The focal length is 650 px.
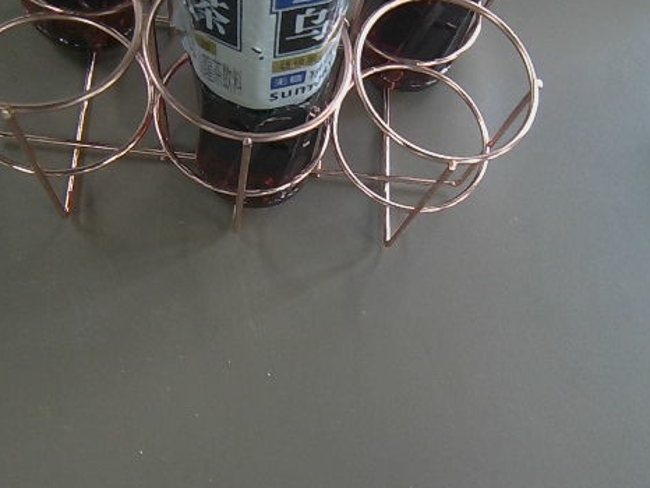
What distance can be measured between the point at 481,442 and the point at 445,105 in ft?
0.70

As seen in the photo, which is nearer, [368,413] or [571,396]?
[368,413]

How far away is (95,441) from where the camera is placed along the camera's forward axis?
12.74 inches

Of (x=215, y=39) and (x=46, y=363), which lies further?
(x=46, y=363)

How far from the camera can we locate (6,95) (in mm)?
372

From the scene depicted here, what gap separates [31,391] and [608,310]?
1.091 feet

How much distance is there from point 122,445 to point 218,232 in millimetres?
123

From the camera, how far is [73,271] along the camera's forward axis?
1.142ft

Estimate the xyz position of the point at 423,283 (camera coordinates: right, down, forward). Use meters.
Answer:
(0.058, 0.024, 0.381)

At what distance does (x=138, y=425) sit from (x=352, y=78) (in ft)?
0.66

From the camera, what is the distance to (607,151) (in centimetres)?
43.5

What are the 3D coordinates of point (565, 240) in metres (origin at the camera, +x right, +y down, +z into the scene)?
(0.154, -0.002, 0.408)

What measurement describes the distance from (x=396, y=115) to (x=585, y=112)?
0.14m

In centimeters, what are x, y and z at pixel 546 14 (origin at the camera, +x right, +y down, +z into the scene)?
(15.8, -16.4, 46.2)

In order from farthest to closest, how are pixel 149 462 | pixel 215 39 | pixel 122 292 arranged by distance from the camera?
pixel 122 292 → pixel 149 462 → pixel 215 39

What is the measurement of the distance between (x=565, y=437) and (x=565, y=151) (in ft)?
0.61

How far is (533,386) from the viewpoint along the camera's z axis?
373 millimetres

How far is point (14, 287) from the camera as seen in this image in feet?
1.12

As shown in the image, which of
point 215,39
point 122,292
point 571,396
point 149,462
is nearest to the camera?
point 215,39

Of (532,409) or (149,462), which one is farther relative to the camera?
(532,409)

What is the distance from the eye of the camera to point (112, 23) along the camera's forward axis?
1.148 feet

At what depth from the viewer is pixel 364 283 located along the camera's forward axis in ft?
1.23

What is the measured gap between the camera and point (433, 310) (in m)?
0.38
